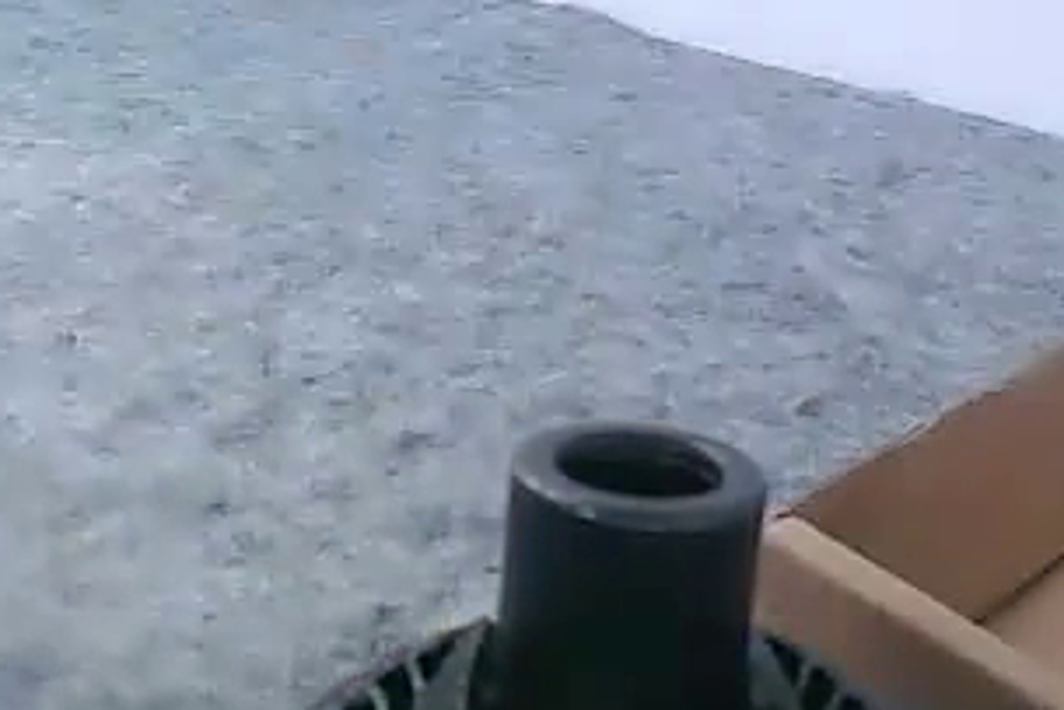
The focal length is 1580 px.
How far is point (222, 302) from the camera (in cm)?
27.8
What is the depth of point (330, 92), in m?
0.361
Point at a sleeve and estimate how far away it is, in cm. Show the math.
Position in the image: (617, 669)
Opposite edges: (482, 677), (747, 698)
Size in the image = √((747 − 482)² + (698 − 677)²) = 266 px
Actual size ≈ 1.9 cm
Depth = focal length × actual size / size in the image = 1580 × 1.9 / 266 = 11.3 cm
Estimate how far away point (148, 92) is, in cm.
35.7
